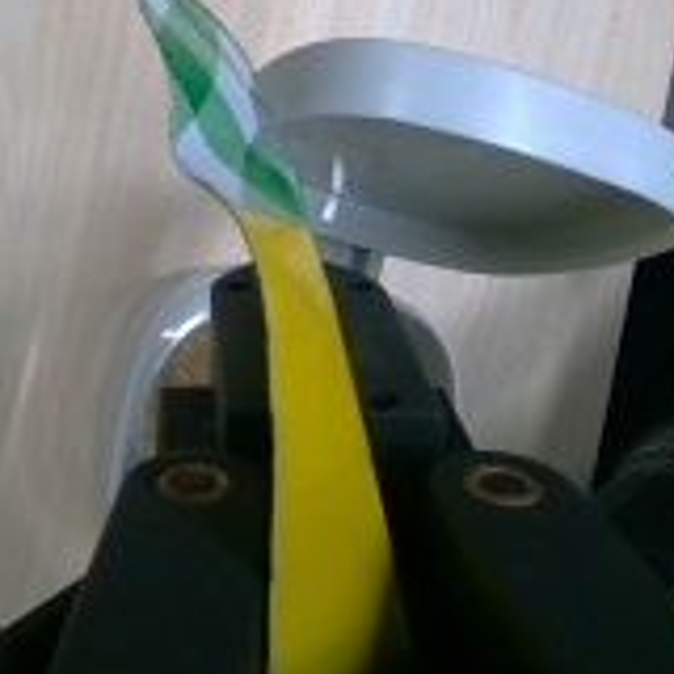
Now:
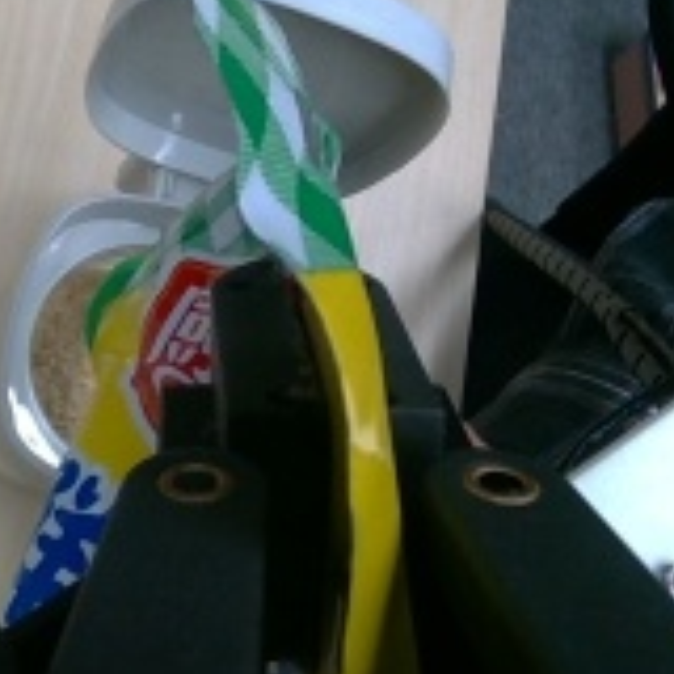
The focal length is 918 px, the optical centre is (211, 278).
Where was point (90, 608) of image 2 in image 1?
on the gripper
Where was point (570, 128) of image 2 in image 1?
out of view
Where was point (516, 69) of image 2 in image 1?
out of view
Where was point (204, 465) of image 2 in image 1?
on the gripper
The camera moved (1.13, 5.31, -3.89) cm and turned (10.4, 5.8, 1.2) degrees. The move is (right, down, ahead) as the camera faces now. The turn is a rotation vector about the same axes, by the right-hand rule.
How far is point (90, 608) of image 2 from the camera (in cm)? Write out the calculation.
In image 1: it moves with the camera, so can't triangulate
Depth ≈ 5.9 cm
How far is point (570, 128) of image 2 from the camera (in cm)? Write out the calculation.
In image 1: out of view, so can't triangulate
Depth ≈ 124.0 cm
